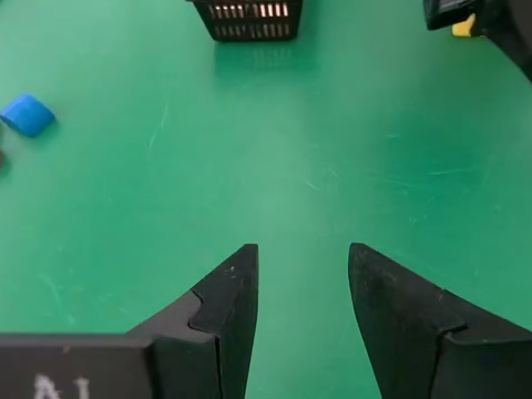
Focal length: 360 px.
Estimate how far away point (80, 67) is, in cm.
36.7
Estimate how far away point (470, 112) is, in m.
0.288
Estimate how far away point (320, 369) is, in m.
0.201
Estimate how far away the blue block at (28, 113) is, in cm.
30.3
